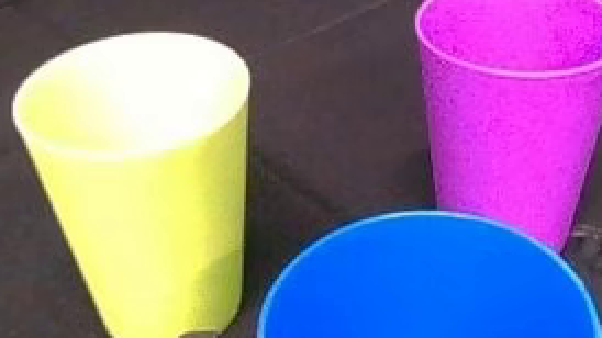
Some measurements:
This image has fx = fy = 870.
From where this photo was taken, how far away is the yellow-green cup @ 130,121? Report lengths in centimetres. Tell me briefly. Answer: The yellow-green cup @ 130,121 has a depth from the camera of 26.4 cm.
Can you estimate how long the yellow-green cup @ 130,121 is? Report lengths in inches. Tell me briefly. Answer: The actual length of the yellow-green cup @ 130,121 is close to 3.6 in.
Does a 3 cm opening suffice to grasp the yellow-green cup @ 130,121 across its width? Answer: No
